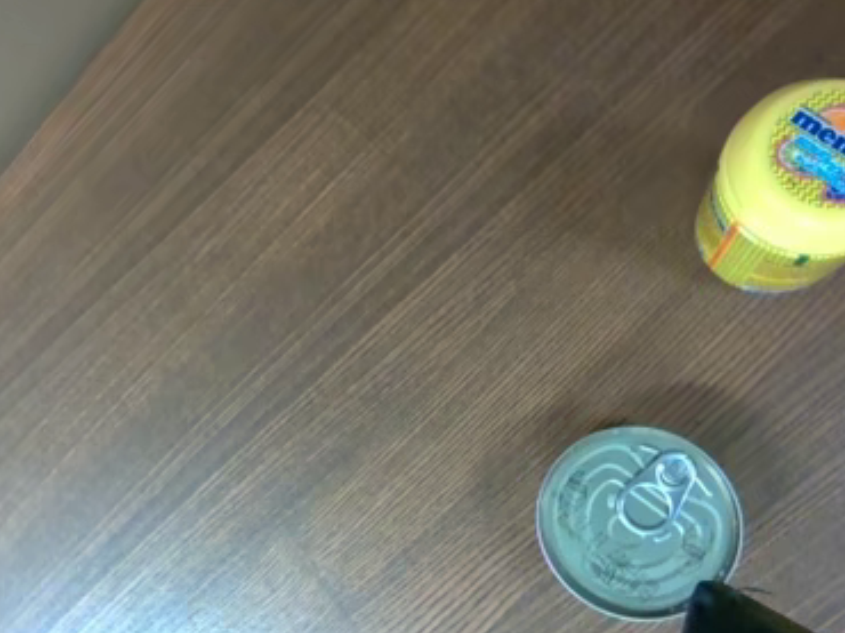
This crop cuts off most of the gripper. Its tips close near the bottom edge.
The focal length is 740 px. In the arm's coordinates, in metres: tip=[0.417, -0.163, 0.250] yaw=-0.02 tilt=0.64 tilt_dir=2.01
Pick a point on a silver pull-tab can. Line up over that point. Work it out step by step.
Silver pull-tab can: at (642, 522)
Going straight down, the gripper lands at: (509, 495)
Error right in the picture ≈ 0.054 m
Error up in the picture ≈ -0.008 m
Picture right, in the arm's axes = (cos(yaw), sin(yaw)) = (cos(-0.02), sin(-0.02)) = (1.000, -0.020)
Picture up, in the arm's axes = (-sin(yaw), cos(yaw)) = (0.020, 1.000)
Move = error right × picture right + error up × picture up = 0.054 × (1.000, -0.020) + (-0.008) × (0.020, 1.000) = (0.054, -0.009) m
Target = tip + move = (0.417, -0.163) + (0.054, -0.009) = (0.471, -0.172) m
Distance to move = √(0.054² + (-0.009)²) = 0.055 m
Lined up already (within 0.02 m)? 0.055 ≥ 0.02, so no
